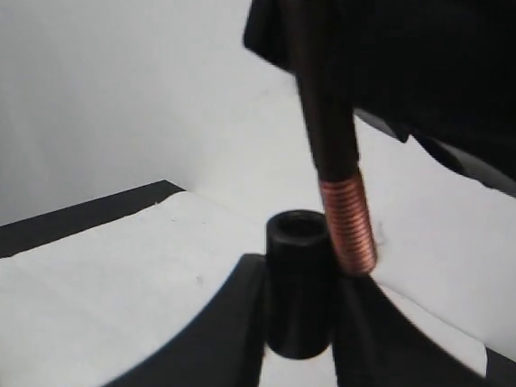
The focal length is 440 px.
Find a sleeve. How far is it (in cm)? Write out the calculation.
Pixel: (296, 244)
Edges: (300, 210), (303, 358)
Span in pixels = sqrt((303 - 300)^2 + (358 - 210)^2) = 148 px
Actual span: about 3.6 cm
Depth = focal length * actual span / span in pixels = 440 * 3.6 / 148 = 10.7 cm
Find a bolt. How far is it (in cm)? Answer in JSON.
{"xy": [330, 172], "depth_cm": 9.2}
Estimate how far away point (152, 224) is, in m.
0.75
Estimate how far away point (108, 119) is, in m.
0.95
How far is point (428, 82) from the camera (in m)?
0.08
